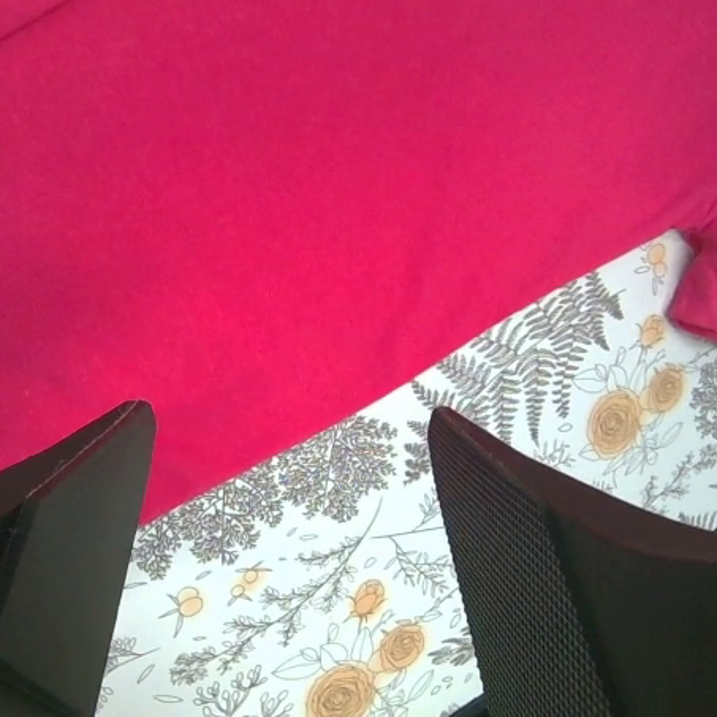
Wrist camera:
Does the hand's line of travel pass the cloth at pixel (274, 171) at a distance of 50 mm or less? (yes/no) yes
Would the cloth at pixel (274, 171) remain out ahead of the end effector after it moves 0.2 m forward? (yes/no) no
